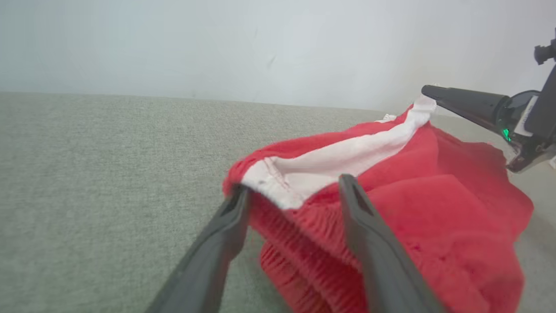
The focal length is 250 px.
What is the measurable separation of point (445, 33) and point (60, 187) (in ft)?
2.22

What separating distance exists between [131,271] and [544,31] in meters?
1.06

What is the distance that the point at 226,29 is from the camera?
37.8 centimetres

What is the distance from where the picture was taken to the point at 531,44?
635mm

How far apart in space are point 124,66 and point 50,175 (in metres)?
0.28

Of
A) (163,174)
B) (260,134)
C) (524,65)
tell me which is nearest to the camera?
(163,174)

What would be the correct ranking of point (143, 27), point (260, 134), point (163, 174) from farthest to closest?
point (143, 27)
point (260, 134)
point (163, 174)

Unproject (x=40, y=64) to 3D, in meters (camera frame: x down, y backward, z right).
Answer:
(-0.119, -0.325, -0.307)

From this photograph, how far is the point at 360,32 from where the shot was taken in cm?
45.0

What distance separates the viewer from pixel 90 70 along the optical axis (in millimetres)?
349

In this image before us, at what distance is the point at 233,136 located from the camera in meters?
0.21

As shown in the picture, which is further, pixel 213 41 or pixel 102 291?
pixel 213 41

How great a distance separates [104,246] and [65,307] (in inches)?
1.09

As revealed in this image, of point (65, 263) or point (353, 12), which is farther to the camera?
point (353, 12)

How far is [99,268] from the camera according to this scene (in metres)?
0.10

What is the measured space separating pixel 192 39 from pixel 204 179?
28.7 cm

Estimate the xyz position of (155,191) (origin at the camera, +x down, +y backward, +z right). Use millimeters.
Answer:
(21, -143, -71)

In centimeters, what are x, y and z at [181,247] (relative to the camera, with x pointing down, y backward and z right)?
(4.5, -12.0, -4.8)

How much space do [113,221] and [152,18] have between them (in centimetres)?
31.8

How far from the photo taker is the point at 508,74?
0.68 m

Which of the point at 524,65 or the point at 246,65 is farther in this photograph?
the point at 524,65

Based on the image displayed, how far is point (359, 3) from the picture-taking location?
41.9cm

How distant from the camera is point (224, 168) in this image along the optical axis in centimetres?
17.6
